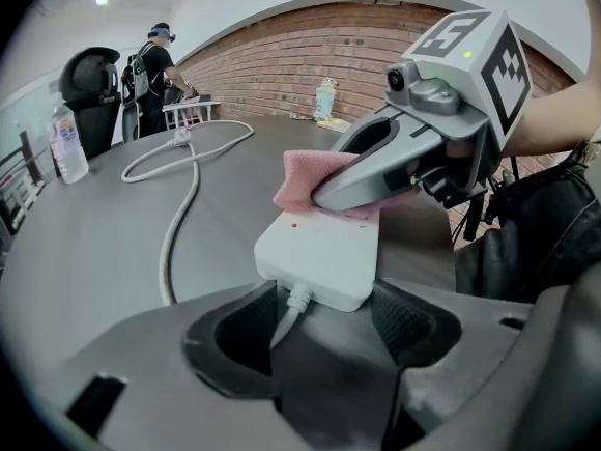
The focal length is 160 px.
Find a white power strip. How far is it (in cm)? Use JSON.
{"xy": [314, 250], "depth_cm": 10.5}
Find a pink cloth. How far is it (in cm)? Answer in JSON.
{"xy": [307, 167], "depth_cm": 11.1}
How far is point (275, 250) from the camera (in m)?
0.098
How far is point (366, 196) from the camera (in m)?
0.113
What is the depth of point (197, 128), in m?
0.403
